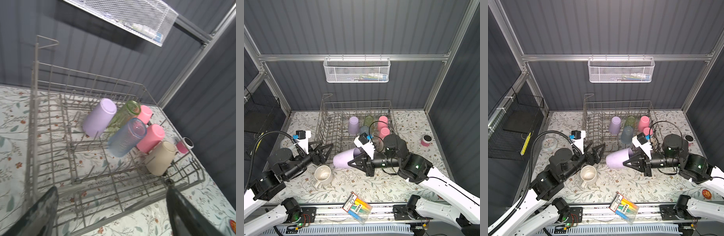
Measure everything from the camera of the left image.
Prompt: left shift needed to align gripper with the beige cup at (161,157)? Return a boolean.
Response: false

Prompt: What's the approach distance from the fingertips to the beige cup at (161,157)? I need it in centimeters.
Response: 27.7 cm

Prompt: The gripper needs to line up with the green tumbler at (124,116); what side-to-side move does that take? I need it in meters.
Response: right 0.048 m

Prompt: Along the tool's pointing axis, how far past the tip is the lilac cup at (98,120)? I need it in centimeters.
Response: 31.9 cm

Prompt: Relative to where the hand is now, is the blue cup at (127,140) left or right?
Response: right

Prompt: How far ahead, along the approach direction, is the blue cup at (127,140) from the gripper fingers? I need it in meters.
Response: 0.276 m

